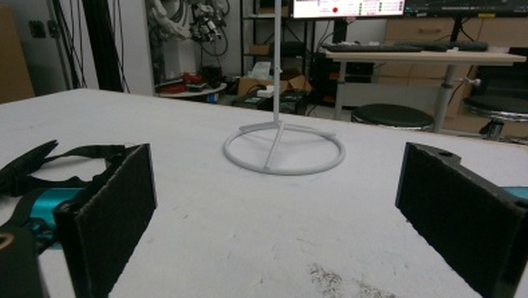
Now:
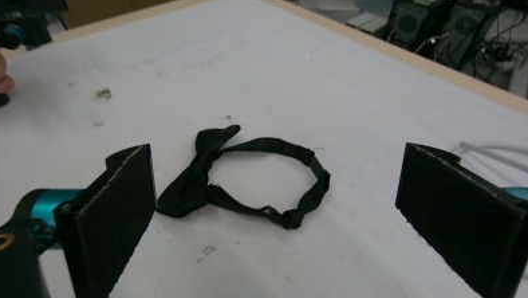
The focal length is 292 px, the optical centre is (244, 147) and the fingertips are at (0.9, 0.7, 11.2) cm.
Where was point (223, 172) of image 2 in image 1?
[41, 175]
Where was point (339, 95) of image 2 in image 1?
[156, 124]
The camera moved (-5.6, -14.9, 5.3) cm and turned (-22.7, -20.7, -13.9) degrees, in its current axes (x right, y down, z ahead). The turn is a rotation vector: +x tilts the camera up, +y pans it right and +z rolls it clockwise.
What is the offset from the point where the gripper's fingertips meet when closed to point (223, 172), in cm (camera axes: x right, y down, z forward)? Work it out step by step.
Match in image 1: (41, 175)
Lens distortion: small
With the camera's turn undone = (41, 175) rotated by (22.7, 20.7, 13.9) degrees = (176, 27)
Parallax in y = 27 - 172 = -145 px
Pixels from centre = 27 - 147 = -120 px
Depth = (focal length * move down - pixels from centre * move ahead) / parallax = (292 * (-14.9) - (-120) * 5.3) / (-145) = (-4350.8 - (-636)) / (-145) = -3714.8 / (-145) = 25.6 cm
Right of the camera = (x - centre x) * depth / focal length = (223 - 244) * 25.6 / 292 = -1.8 cm
Down from the camera = (y - centre y) * depth / focal length = (172 - 147) * 25.6 / 292 = 2.2 cm
Offset = (right, down, depth) - fingertips = (-1.8, 2.2, 25.6) - (0.9, 0.7, 11.2) = (-2.7, 1.5, 14.4) cm
Would closing now pinch that exact spot? no
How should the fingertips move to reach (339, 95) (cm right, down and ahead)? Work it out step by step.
Match in image 1: (156, 124)
Lens distortion: small
With the camera's turn undone = (156, 124) rotated by (22.7, 20.7, 13.9) degrees = (284, -10)
Parallax in y = -10 - 95 = -105 px
Pixels from centre = -10 - 147 = -157 px
Depth = (focal length * move down - pixels from centre * move ahead) / parallax = (292 * (-14.9) - (-157) * 5.3) / (-105) = (-4350.8 - (-832.1)) / (-105) = -3518.7 / (-105) = 33.5 cm
Right of the camera = (x - centre x) * depth / focal length = (339 - 244) * 33.5 / 292 = 10.9 cm
Down from the camera = (y - centre y) * depth / focal length = (95 - 147) * 33.5 / 292 = -6.0 cm
Offset = (right, down, depth) - fingertips = (10.9, -6.0, 33.5) - (0.9, 0.7, 11.2) = (10.0, -6.7, 22.3) cm
Would closing now pinch that exact spot? no
